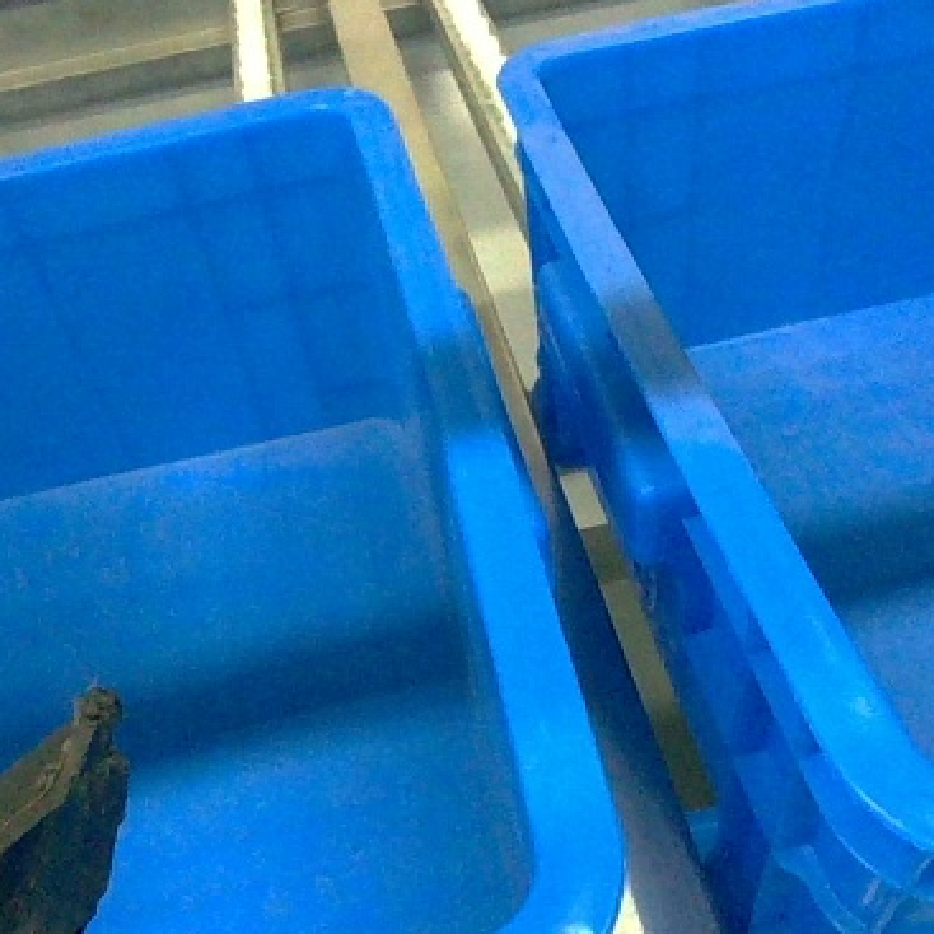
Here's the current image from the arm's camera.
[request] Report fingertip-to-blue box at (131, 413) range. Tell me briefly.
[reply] Something like 15.3 inches.
